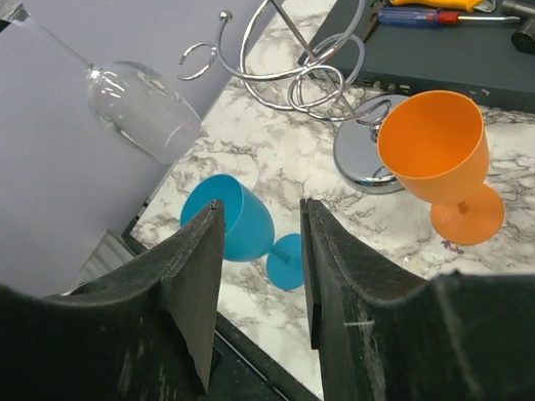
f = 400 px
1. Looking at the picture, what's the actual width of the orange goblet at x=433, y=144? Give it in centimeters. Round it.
7 centimeters
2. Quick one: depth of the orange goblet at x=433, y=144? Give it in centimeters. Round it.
38 centimeters
